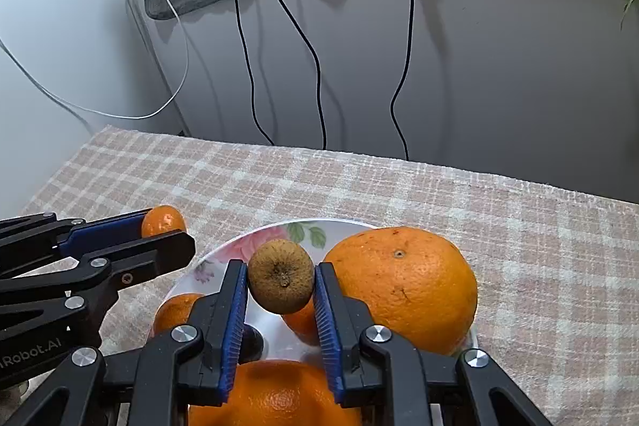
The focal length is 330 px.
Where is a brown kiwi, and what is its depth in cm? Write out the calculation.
Location: (281, 284)
Endpoints: (280, 314), (281, 239)
Size in pixels = √((281 - 280)² + (314 - 239)²) = 75 px
True size ≈ 2.7 cm
Depth = focal length × true size / size in pixels = 330 × 2.7 / 75 = 11.9 cm
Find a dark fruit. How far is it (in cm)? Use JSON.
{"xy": [251, 342], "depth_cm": 17.0}
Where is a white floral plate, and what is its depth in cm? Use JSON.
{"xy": [307, 233], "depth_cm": 20.8}
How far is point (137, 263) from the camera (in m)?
0.125
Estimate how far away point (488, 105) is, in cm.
35.8
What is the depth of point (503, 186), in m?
0.229
